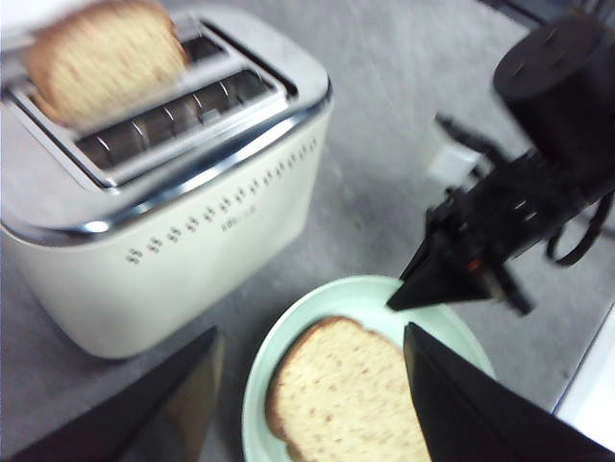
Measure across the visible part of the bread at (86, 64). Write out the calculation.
Physical size ≈ 9.7 cm
Edges: (37, 88), (172, 25)
Size in the image = √((172 − 37)² + (88 − 25)²) = 149 px
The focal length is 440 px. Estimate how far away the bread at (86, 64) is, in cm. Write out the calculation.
Depth = focal length × physical size ÷ size in the image = 440 × 9.7 ÷ 149 = 28.6 cm
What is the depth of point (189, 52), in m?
0.355
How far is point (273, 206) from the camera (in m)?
0.359
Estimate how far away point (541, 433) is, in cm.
7.1
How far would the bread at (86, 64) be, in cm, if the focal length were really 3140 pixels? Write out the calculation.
Depth = focal length × physical size ÷ size in the image = 3140 × 9.7 ÷ 149 = 204.4 cm
